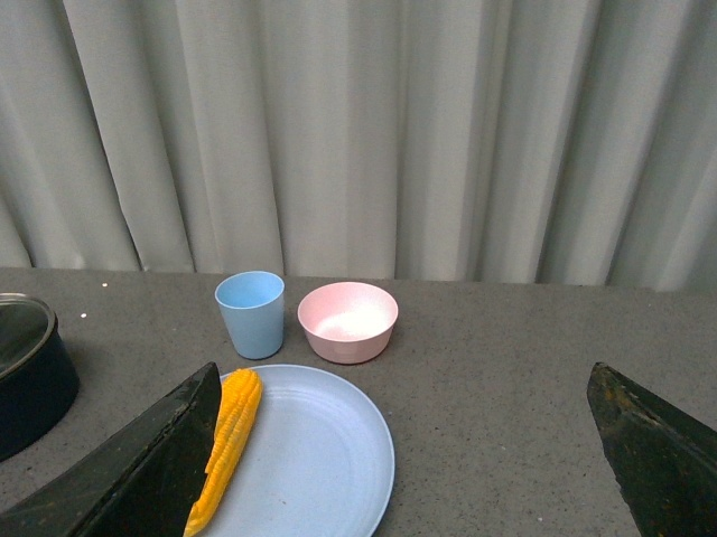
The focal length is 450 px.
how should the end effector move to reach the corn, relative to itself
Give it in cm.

12.2 to the left, 24.2 down, 24.5 forward

